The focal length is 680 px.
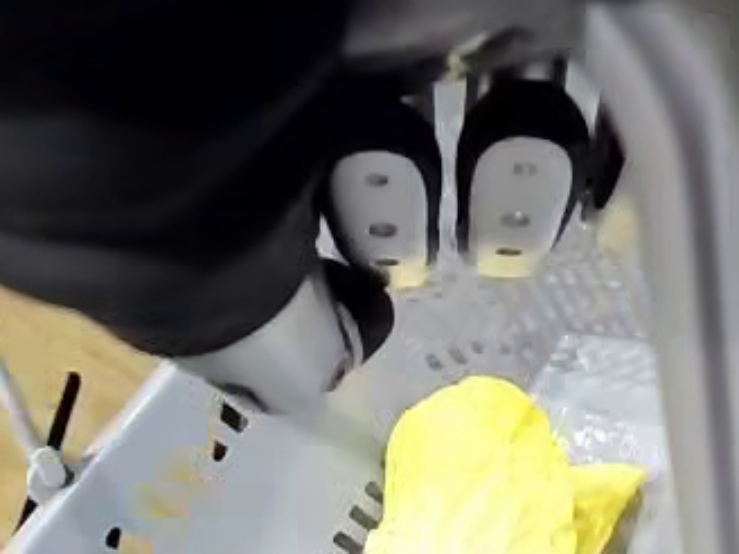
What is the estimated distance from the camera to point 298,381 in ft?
0.339

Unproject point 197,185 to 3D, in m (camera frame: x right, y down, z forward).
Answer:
(-0.016, -0.009, 0.066)

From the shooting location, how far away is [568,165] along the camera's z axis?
9.2 centimetres

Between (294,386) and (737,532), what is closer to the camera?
(737,532)

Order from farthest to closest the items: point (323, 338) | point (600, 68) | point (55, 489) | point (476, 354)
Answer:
point (476, 354) → point (55, 489) → point (323, 338) → point (600, 68)

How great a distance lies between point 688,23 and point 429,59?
24mm

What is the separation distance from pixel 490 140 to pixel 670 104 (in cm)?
3.5

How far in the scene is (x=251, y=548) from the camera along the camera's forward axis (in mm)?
279

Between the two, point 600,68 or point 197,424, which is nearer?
point 600,68

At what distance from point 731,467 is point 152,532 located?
0.243m

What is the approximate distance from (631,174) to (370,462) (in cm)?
25.9

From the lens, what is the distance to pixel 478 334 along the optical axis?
36.0cm

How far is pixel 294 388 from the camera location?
104mm

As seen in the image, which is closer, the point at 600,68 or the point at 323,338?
the point at 600,68

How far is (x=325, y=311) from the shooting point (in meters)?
0.099

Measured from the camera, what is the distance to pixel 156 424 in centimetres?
26.3

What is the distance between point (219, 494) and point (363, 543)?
68 mm

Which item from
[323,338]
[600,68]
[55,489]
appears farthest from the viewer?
[55,489]

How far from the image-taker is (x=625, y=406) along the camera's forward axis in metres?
0.338

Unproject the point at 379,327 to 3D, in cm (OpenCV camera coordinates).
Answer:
(0.2, 0.9, 11.7)

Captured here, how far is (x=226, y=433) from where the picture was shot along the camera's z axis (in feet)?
0.925

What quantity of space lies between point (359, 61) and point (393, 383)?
273 mm

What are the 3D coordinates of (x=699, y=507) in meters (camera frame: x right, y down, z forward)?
(0.033, 0.023, 0.066)
